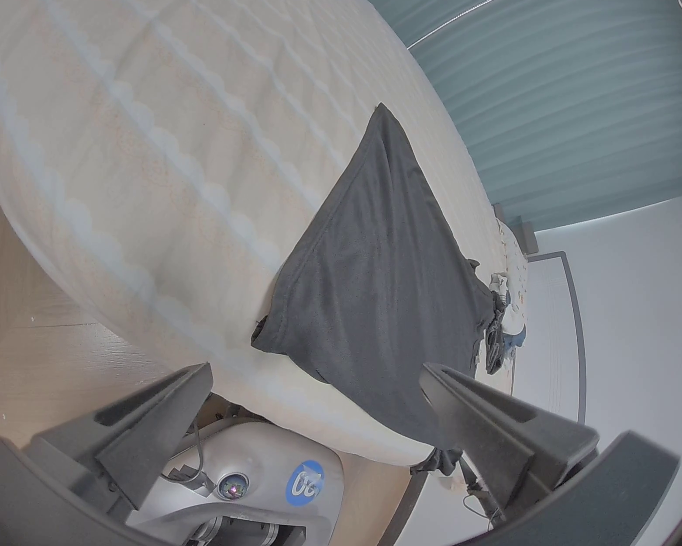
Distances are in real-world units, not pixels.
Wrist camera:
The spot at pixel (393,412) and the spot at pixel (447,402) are 226 mm apart.
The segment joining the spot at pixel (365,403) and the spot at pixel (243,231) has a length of 212 mm.
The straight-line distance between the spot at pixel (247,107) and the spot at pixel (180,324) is 191 mm.
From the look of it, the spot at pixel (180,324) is 121 mm from the camera.
